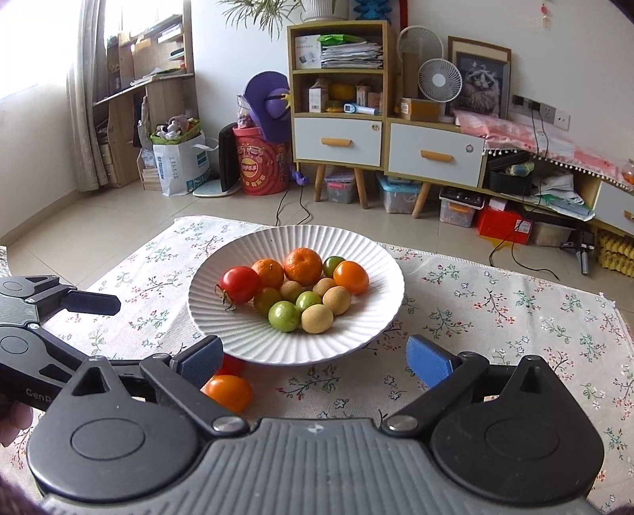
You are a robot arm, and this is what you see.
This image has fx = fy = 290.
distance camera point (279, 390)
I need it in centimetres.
22.8
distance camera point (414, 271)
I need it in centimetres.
34.6
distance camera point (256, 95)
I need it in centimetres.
109.9
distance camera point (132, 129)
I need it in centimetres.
167.9
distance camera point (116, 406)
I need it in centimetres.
5.2
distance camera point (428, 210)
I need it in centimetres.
119.8
